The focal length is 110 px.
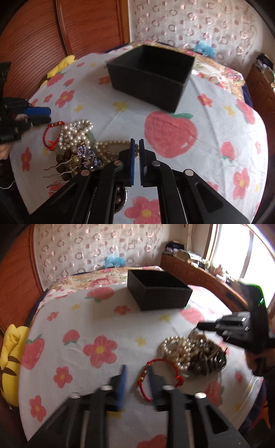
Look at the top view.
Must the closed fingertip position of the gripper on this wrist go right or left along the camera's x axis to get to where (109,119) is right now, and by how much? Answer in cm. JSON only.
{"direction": "left", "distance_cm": 4.2}

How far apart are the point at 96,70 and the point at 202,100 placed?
0.860 feet

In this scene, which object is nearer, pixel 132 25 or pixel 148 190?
pixel 148 190

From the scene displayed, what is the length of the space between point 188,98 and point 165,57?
10.7cm

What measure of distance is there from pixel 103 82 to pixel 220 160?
0.263 m

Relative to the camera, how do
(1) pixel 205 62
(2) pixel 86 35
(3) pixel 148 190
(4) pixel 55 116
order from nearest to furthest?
(3) pixel 148 190, (4) pixel 55 116, (2) pixel 86 35, (1) pixel 205 62

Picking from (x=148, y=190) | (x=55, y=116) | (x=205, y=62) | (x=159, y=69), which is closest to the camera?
(x=148, y=190)

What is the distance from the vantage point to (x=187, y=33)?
122.9cm

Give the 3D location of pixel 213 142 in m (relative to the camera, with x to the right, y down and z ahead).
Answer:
(0.113, 0.039, 0.123)

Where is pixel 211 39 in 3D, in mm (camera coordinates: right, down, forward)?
(1235, -1253, 1060)

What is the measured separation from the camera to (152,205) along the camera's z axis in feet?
0.281

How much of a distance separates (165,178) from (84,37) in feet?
3.433

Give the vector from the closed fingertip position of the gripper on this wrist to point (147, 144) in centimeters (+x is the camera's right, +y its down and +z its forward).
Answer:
(1.3, -0.1, 0.2)

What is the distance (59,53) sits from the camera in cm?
55.5

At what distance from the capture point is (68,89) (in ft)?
0.703

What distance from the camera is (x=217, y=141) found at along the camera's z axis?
123mm

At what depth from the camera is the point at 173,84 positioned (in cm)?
11.8

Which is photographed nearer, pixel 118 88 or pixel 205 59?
pixel 118 88

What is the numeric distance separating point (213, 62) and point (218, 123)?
3.853 feet

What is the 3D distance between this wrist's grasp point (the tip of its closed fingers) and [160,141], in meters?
0.029

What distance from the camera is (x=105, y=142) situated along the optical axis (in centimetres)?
13.1

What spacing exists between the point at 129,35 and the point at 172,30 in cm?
91.5

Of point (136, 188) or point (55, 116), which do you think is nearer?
point (136, 188)

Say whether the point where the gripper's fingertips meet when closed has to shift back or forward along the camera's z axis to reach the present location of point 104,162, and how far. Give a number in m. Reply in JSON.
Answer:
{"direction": "back", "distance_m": 0.025}

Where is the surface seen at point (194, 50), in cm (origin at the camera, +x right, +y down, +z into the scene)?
(95.6, -109.5, 133.4)

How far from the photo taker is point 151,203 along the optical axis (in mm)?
87

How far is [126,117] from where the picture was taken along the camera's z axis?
15.8cm
